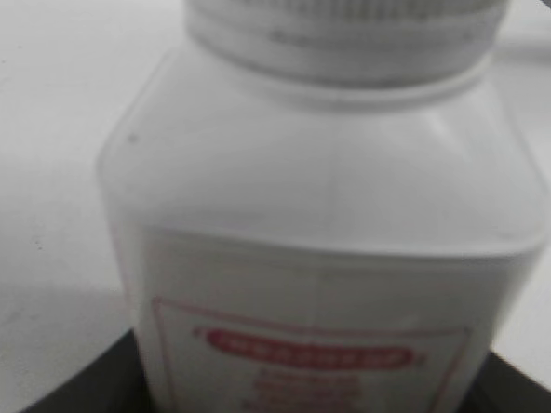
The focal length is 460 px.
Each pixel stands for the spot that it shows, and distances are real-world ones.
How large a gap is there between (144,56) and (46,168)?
0.11 meters

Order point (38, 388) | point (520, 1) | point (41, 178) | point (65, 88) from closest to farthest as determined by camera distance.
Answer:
1. point (38, 388)
2. point (41, 178)
3. point (65, 88)
4. point (520, 1)

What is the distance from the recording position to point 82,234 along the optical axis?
0.16 metres

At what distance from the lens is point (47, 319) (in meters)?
0.14

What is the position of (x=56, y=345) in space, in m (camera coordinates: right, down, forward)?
(-0.061, 0.039, 0.132)

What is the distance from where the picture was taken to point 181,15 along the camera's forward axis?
0.31m

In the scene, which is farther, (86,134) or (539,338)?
(86,134)

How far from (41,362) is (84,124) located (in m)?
0.12

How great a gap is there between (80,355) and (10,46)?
208mm

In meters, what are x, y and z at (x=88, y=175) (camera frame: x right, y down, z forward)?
(-0.076, -0.013, 0.188)

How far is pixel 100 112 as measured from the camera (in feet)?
0.73

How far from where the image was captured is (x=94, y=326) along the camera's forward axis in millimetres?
137

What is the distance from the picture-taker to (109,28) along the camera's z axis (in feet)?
0.95

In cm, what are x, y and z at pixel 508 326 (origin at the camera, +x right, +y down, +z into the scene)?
(7.4, 3.8, 14.7)

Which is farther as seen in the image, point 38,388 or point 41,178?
point 41,178

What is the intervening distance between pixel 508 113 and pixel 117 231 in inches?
8.42

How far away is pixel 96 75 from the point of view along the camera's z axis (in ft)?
0.81

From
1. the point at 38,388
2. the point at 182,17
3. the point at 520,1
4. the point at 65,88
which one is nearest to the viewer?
the point at 38,388

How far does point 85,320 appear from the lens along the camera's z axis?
5.44 inches

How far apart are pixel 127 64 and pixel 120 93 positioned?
0.03m

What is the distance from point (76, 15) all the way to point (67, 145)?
145 mm

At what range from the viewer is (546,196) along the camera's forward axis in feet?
0.68

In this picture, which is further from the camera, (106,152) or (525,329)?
(106,152)
